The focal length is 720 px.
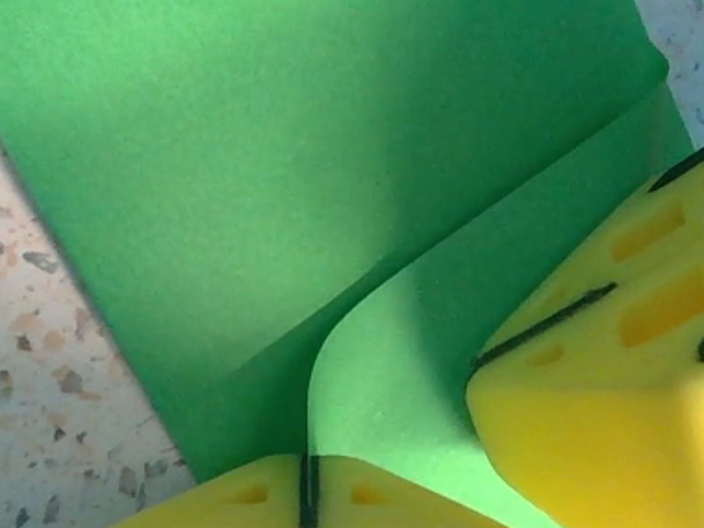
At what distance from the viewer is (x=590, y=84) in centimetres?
11.6

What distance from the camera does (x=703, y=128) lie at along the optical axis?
12.9cm

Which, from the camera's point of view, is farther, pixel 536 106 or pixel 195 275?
pixel 536 106

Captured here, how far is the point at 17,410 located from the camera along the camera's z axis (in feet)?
0.267

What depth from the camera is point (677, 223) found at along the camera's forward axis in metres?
0.091

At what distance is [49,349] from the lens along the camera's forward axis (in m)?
0.083

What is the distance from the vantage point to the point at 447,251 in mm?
103

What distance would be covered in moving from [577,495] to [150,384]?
0.051 m

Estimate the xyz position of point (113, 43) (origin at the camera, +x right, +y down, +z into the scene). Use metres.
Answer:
(-0.029, -0.026, 0.084)

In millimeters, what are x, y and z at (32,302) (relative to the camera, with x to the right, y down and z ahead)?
(-37, 5, 82)

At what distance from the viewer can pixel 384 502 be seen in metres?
0.078

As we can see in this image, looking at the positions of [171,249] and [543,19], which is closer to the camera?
[171,249]

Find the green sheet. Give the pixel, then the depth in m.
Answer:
(264,65), 0.092 m

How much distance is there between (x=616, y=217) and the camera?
10.6cm

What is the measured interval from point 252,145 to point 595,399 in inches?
1.97

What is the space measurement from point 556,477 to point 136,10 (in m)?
0.074
